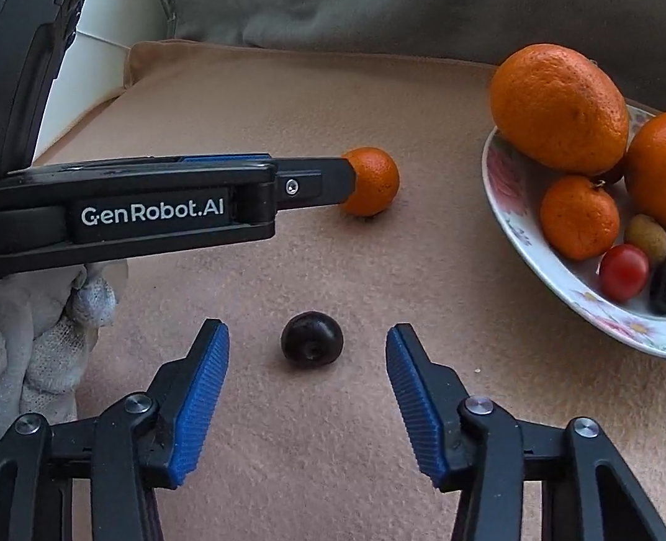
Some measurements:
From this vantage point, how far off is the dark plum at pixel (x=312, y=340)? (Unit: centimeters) Somewhere near 14.6 cm.
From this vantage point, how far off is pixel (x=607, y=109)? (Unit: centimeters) Somewhere near 12.0 cm.
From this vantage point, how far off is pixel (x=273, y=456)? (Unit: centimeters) Somewhere near 13.3 cm.
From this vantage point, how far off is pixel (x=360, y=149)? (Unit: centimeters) Somewhere near 18.9 cm.
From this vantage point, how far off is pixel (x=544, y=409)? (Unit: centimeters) Somewhere near 12.5 cm.
